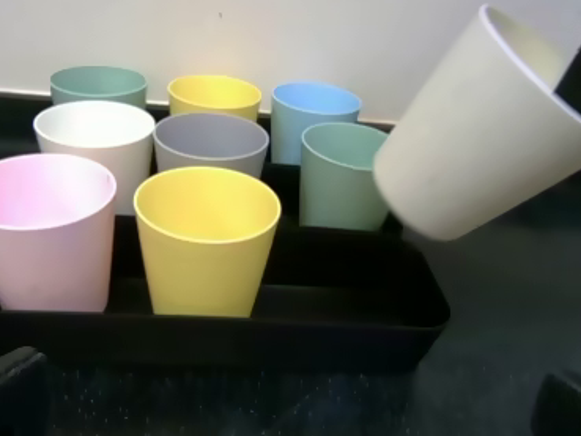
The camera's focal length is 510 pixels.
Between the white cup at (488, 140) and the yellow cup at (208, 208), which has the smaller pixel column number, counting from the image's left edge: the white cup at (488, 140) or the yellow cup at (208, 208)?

the yellow cup

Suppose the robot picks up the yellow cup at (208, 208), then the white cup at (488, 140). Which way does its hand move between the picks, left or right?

right

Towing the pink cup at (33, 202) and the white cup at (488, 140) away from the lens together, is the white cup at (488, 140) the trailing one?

yes

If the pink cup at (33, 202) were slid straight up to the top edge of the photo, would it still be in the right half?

no

